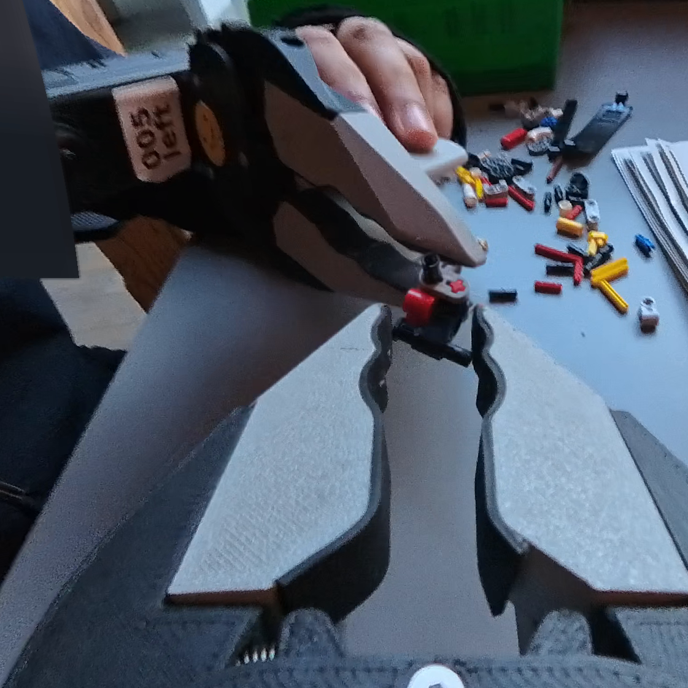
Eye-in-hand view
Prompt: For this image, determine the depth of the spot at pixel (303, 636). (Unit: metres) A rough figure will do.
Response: ~0.06 m.

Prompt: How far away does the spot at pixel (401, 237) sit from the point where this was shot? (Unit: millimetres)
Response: ~150 mm.

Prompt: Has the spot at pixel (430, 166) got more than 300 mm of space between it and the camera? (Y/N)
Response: N.

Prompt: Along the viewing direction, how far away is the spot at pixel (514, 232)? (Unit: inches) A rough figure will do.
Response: ~12 in.

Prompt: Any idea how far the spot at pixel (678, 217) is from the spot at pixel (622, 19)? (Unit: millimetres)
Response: ~391 mm.

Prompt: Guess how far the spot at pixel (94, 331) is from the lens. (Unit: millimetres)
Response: ~1589 mm.

